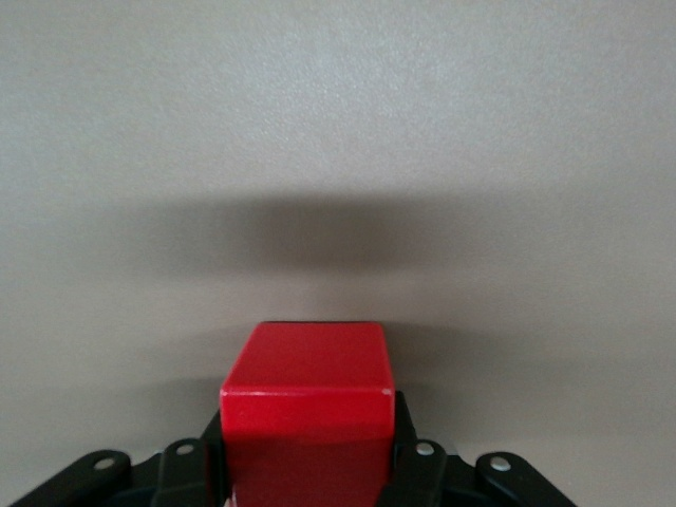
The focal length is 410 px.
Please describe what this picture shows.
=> The picture shows a glossy red block between the black jaws of a gripper, in front of a plain, pale grey surface with soft shadows on it.
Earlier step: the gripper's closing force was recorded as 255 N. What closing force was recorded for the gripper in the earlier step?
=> The recorded closing force was 255 N.
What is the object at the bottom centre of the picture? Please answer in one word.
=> Block
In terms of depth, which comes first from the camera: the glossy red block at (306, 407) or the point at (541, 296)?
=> the glossy red block at (306, 407)
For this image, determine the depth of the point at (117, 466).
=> 105 mm
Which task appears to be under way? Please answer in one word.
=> Grasping
